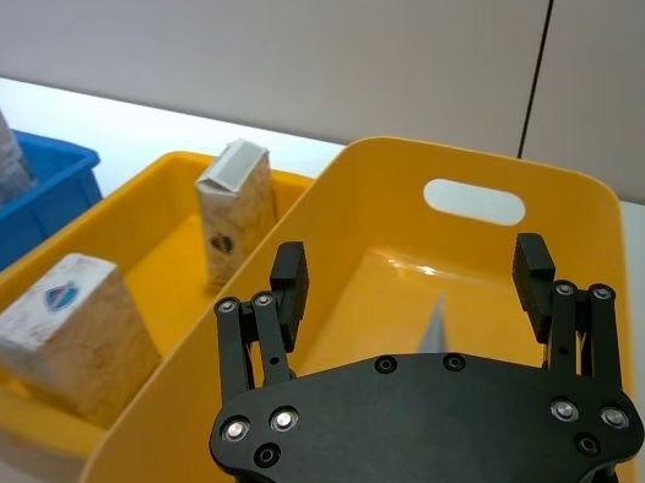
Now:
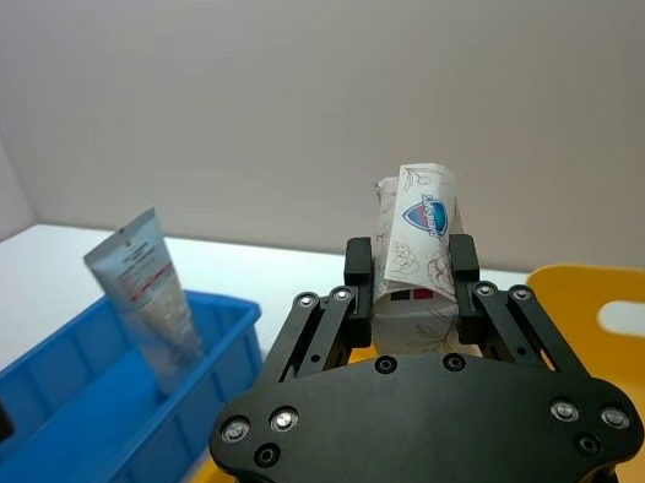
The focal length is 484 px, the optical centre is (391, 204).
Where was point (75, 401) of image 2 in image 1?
out of view
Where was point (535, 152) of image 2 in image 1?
[408, 24]
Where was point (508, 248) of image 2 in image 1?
[383, 127]
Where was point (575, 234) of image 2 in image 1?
[446, 119]
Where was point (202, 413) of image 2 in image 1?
[21, 249]
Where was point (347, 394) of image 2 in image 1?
on the gripper
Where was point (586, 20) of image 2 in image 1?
out of view
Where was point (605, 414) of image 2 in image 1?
on the gripper
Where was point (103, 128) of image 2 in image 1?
out of view
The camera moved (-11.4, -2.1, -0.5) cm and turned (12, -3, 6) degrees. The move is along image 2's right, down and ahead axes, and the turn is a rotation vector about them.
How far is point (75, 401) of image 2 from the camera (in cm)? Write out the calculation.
Match in image 1: out of view, so can't triangulate
Depth by eye ≈ 43.7 cm
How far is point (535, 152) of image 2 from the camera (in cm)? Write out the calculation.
Match in image 1: (408, 24)
Lens distortion: small
Corrected for the turn = (408, 24) rotated by (-12, 3, -6) degrees = (419, 130)
Parallax in x = 419 - 535 = -116 px
Pixels from centre = 419 - 391 = 28 px
Depth = (focal length · move right - pixels from centre · move ahead) / parallax = (484 · (-11.4) - 28 · (-0.5)) / (-116) = (-5517.6 - (-14)) / (-116) = -5503.6 / (-116) = 47.4 cm
